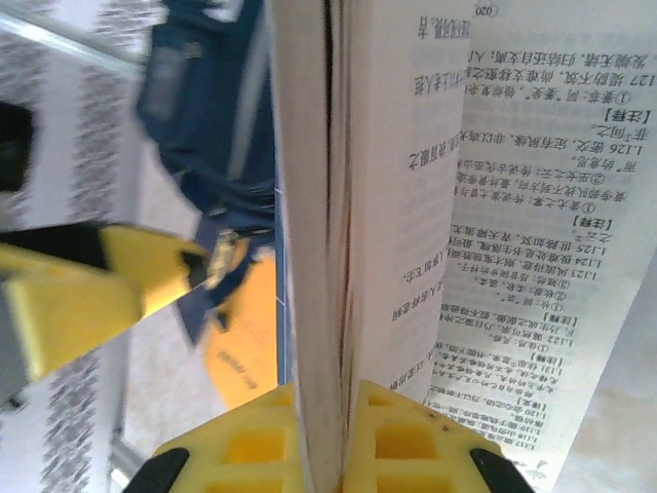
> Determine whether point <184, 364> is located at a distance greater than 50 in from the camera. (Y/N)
N
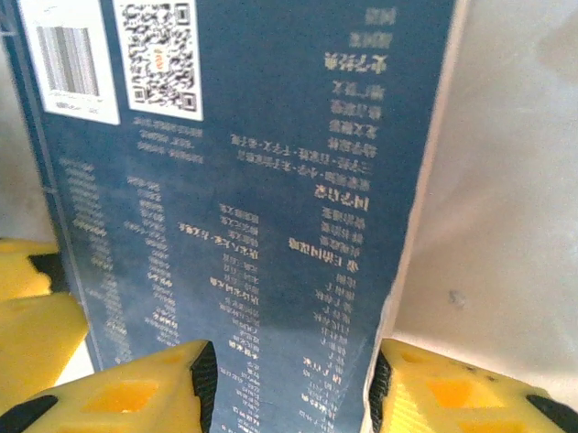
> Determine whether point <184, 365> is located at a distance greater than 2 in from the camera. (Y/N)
Y
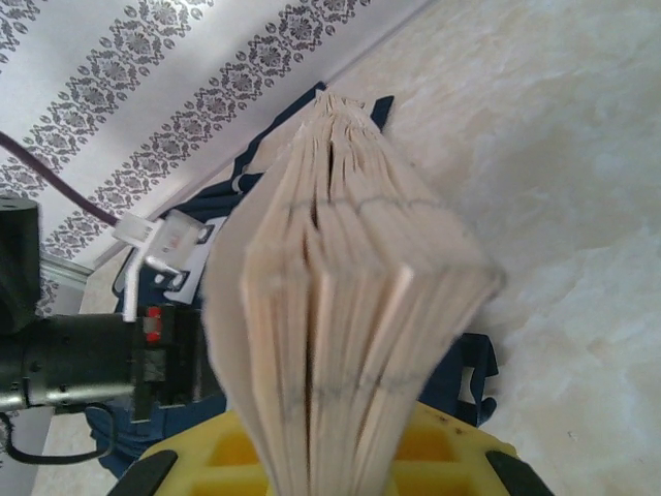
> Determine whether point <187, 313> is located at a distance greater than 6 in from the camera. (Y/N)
Y
